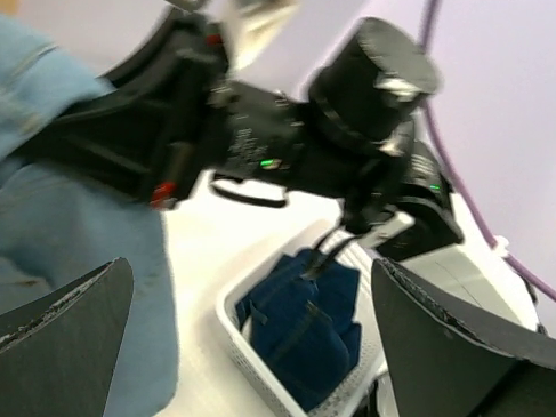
Q: Between point (99, 242) and point (524, 96), how much farther out is the latter (cm)?
A: Around 52.7 cm deeper.
Q: Compute the norm of the vector from the skirt @ (8, 223) to point (400, 305). I need it in cm.
A: approx 24.6 cm
Q: distance from camera to the skirt @ (8, 223) (cm)?
A: Estimated at 26.7 cm.
Q: Can you tell how much farther the camera is from point (164, 103) than from point (400, 305) (cm)?
A: Point (164, 103) sits 10.7 cm further back.
